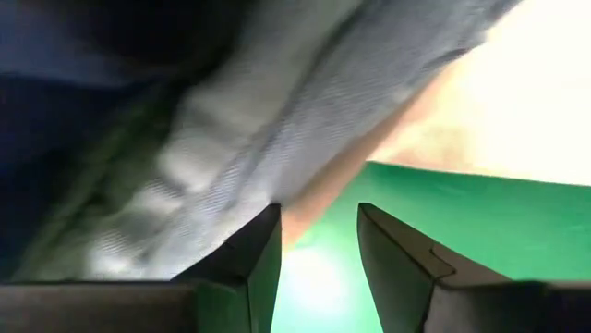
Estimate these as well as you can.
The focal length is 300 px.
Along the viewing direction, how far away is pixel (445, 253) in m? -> 0.066
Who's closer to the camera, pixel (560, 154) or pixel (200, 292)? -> pixel (200, 292)
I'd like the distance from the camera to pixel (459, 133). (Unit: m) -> 0.107
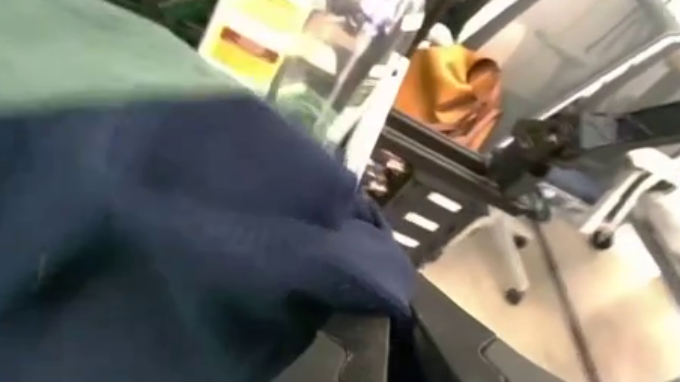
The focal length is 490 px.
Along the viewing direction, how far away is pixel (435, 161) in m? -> 0.602
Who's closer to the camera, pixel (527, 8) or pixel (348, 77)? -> pixel (348, 77)
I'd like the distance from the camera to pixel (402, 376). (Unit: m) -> 0.085
